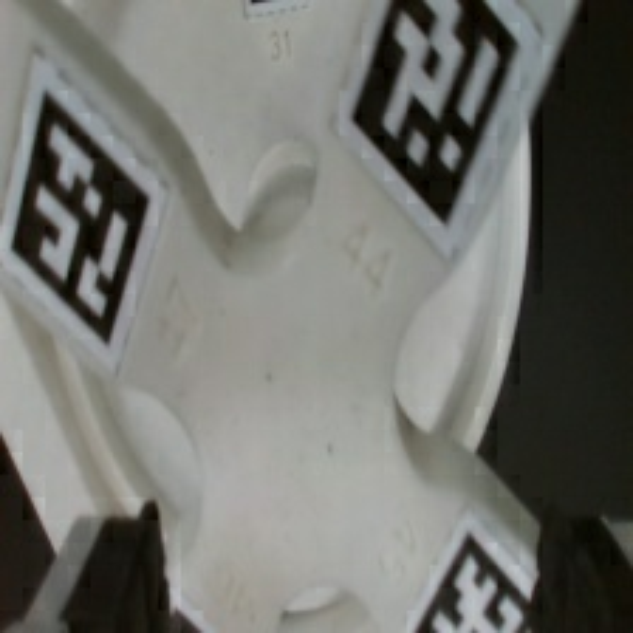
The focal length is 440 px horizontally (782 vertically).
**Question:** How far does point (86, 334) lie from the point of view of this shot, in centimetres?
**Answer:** The depth is 8.7 cm.

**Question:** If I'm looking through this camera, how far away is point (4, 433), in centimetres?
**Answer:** Looks like 17.6 cm.

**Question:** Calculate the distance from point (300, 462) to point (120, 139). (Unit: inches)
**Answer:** My estimate is 1.9 in.

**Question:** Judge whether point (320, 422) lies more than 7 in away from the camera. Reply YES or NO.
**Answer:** NO

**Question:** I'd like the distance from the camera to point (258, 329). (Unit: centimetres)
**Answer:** Looks like 8.7 cm.

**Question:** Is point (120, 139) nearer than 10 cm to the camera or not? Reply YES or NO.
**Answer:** YES

